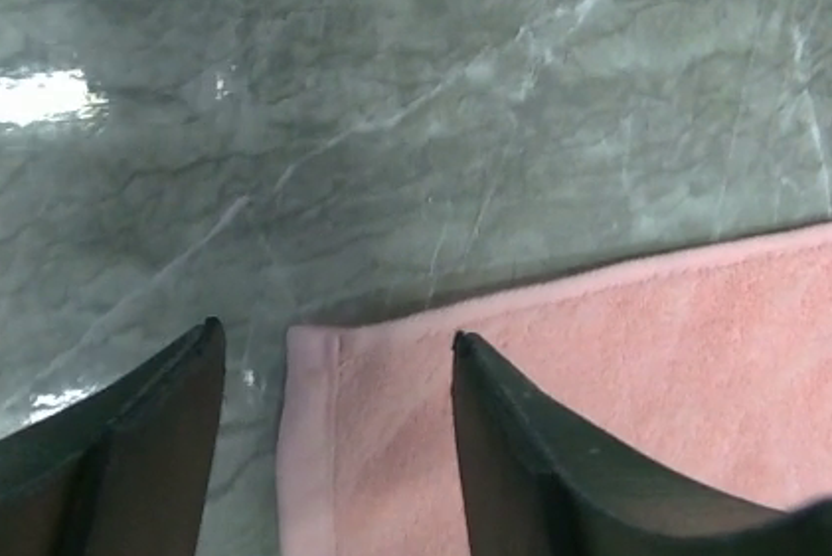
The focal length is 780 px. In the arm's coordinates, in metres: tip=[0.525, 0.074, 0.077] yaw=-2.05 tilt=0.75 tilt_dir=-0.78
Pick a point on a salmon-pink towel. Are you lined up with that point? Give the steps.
Salmon-pink towel: pixel (789, 369)
Where the gripper would land if lowered straight down: (285, 282)
Offset right in the picture ≈ 0.172 m
Offset up in the picture ≈ -0.038 m
Picture right, in the arm's axes = (cos(yaw), sin(yaw)) = (cos(-2.05), sin(-2.05)) = (-0.461, -0.887)
Picture up, in the arm's axes = (-sin(yaw), cos(yaw)) = (0.887, -0.461)
Move = offset right · picture right + offset up · picture up = 0.172 · (-0.461, -0.887) + (-0.038) · (0.887, -0.461) = (-0.113, -0.135) m
Target = tip + move = (0.525, 0.074) + (-0.113, -0.135) = (0.412, -0.061) m
Distance to move = √((-0.113)² + (-0.135)²) = 0.176 m
Lined up (within 0.02 m)? 0.176 ≥ 0.02, so no
